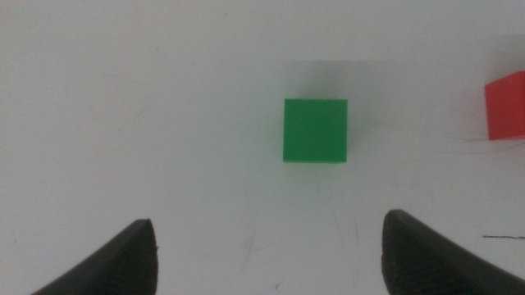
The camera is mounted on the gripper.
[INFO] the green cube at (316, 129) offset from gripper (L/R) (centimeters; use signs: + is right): 3.7
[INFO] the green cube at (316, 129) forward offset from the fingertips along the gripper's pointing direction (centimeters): 16.8
